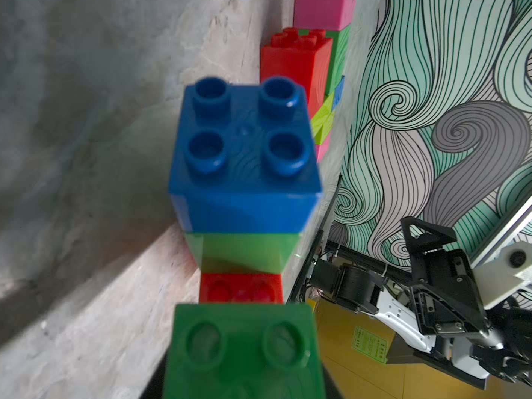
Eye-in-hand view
**Estimate the straight-line distance from the gripper tips to the blue lego brick at (244, 171). Answer in cm. Reply in plain English.**
I'd put it at 6.6cm.

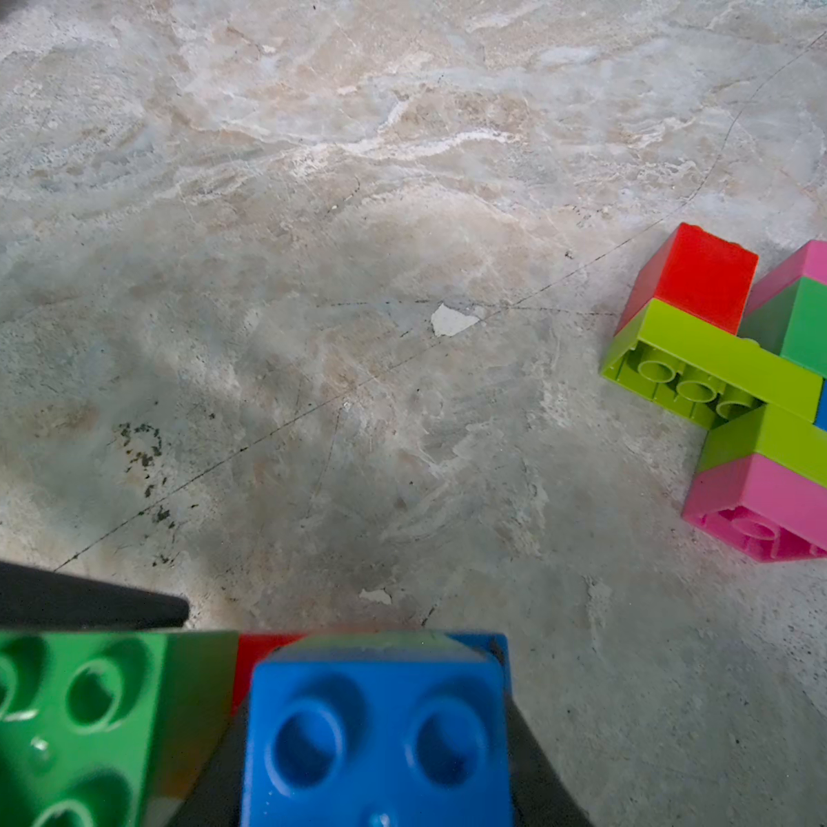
**Estimate the straight-line distance from the gripper tips to the blue brick at (374, 721). Answer in cm. Reply in plain English.**
I'd put it at 4.1cm.

